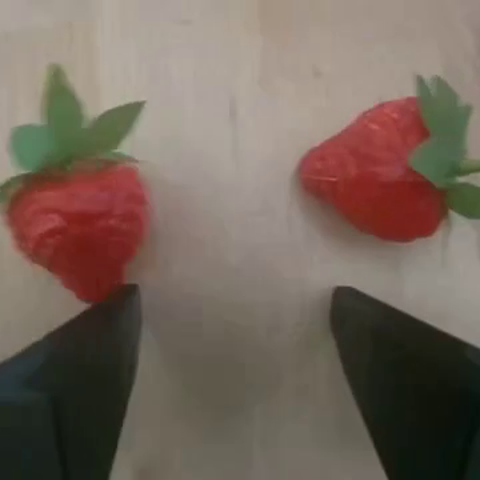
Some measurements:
[request] Should someone push the green leaf cap at column 438, row 160 leftward, as the camera sees it, to bring it within the gripper's reach?
[reply] yes
[request] Would packing the green leaf cap at column 438, row 160 away shrink the tally of items right of the gripper in the camera's view?
[reply] yes
